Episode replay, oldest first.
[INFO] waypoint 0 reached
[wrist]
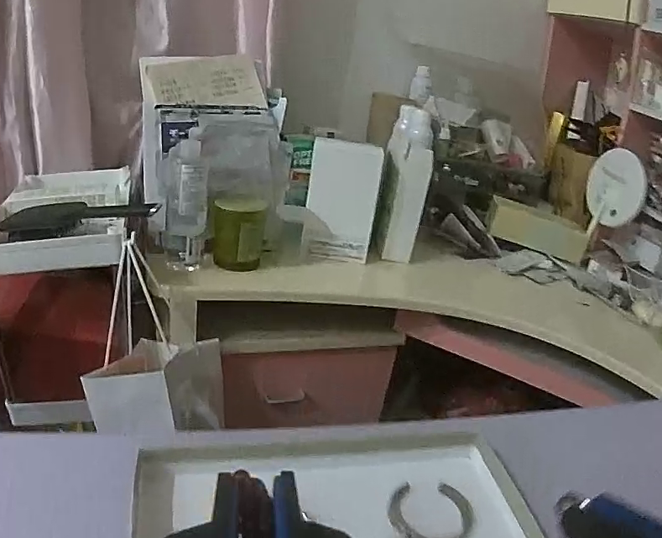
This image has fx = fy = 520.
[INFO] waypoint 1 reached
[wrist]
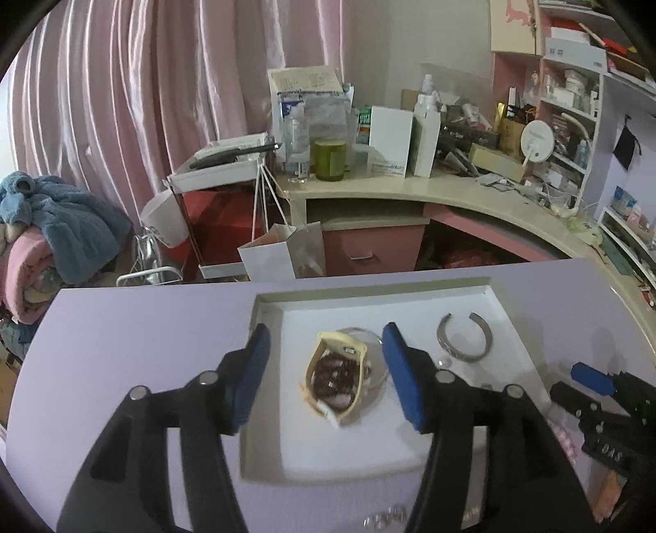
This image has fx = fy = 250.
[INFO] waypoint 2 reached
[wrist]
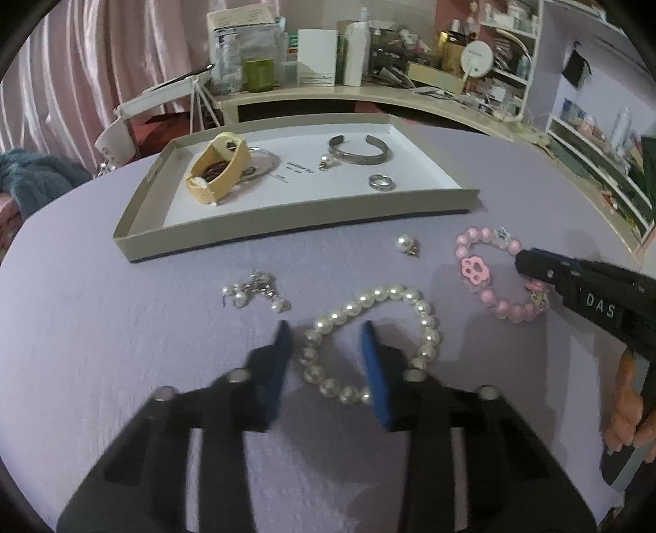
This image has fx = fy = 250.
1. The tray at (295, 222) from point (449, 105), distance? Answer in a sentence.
It comes to 75.8cm.
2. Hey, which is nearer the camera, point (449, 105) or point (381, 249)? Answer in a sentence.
Point (381, 249) is closer.
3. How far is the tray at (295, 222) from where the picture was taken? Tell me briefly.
About 16.7cm.
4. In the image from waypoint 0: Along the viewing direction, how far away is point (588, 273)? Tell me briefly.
97.3cm from the camera.
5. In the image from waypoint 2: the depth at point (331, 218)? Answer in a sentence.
I'd say 17.2cm.
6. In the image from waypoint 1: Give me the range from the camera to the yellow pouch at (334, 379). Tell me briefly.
Approximately 20.5cm.
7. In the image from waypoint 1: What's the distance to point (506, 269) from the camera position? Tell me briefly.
33.3cm from the camera.
